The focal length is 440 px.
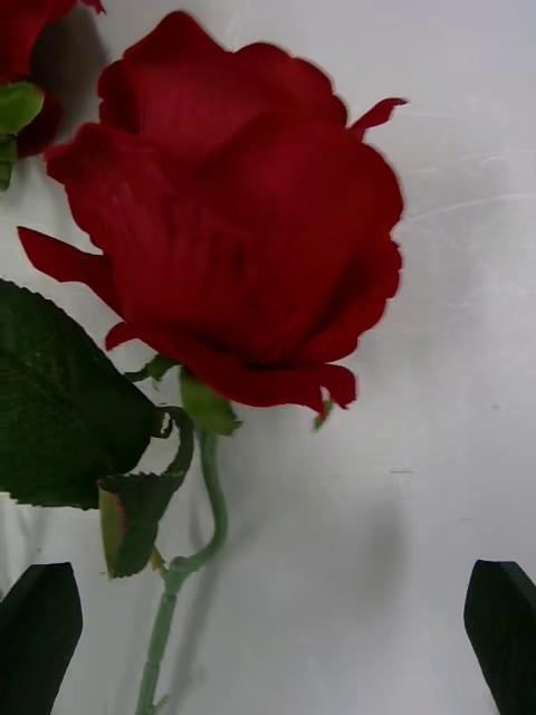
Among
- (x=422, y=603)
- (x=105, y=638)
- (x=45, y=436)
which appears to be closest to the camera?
(x=45, y=436)

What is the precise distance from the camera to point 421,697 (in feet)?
0.512

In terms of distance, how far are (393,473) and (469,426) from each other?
0.093 feet

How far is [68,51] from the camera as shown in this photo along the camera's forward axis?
136 mm

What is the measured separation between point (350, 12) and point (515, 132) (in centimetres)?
5.8

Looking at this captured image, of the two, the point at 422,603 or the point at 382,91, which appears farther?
the point at 422,603

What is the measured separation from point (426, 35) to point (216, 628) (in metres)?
0.206

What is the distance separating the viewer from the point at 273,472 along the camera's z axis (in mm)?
150

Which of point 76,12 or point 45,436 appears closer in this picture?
point 45,436

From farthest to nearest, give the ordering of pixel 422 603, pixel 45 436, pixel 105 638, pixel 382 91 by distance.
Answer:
pixel 105 638 > pixel 422 603 > pixel 382 91 > pixel 45 436

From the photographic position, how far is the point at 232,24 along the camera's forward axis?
128mm

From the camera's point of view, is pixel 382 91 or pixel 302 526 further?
pixel 302 526

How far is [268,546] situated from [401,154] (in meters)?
0.135

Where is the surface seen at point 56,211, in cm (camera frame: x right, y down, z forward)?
(-6.9, -4.9, 14.5)

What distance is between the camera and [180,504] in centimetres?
15.7

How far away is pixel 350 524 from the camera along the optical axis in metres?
0.149

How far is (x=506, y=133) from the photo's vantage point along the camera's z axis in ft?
0.404

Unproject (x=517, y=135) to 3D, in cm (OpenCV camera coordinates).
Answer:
(7.2, -6.3, 12.3)

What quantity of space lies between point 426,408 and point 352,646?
0.092 metres

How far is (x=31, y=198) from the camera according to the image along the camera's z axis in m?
0.146

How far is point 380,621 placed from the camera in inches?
6.04

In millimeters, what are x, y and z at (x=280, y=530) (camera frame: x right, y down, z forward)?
(6, 60, 153)

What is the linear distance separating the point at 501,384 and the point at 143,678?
6.77 inches
